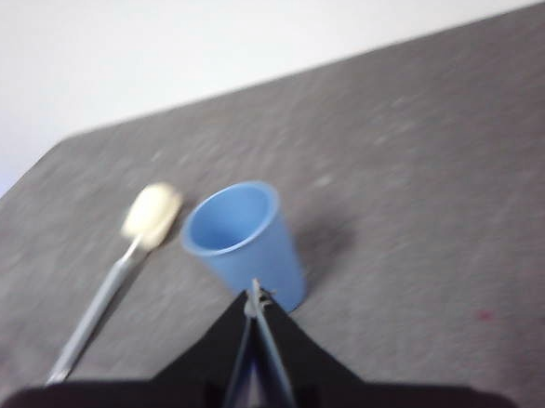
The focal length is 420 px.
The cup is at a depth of thirty-nine centimetres.
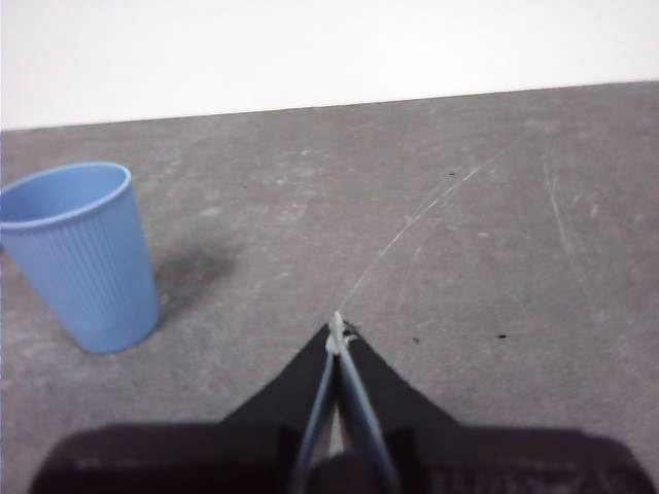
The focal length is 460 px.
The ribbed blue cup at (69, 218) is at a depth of twenty-five centimetres.
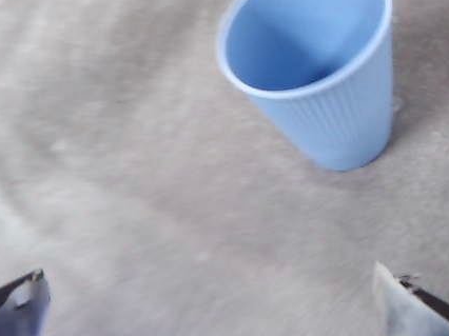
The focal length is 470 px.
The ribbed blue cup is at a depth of twenty-eight centimetres.
